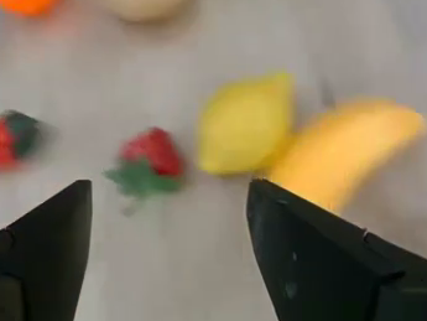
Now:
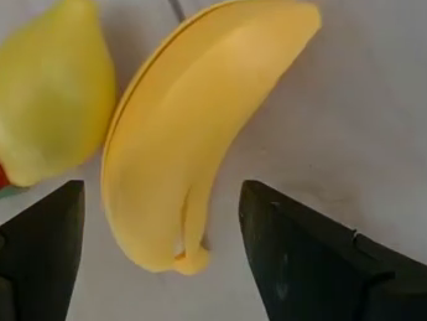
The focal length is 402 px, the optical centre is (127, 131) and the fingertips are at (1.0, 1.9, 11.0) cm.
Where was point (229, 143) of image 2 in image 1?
[360, 180]
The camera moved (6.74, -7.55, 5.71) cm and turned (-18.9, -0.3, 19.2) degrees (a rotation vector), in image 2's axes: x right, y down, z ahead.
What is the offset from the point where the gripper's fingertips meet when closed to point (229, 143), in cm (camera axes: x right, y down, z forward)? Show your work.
In image 1: (360, 180)
Lens distortion: small
Without the rotation = (360, 180) rotated by (18.9, 0.3, -19.2) degrees = (354, -37)
Shift in y = -37 - 143 = -180 px
Pixels from centre = -37 - 131 = -168 px
Depth = (focal length × move down - pixels from centre × move ahead) / shift = (402 × (-7.55) - (-168) × 5.71) / (-180) = (-3035.1 - (-959.28)) / (-180) = -2075.82 / (-180) = 11.5 cm
Right of the camera = (x - centre x) × depth / focal length = (229 - 127) × 11.5 / 402 = 2.9 cm
Down from the camera = (y - centre y) × depth / focal length = (143 - 131) × 11.5 / 402 = 0.3 cm
From the fingertips = (right, down, depth) - fingertips = (2.9, 0.3, 11.5) - (1.0, 1.9, 11.0) = (1.9, -1.6, 0.5) cm
Between the fingers? maybe
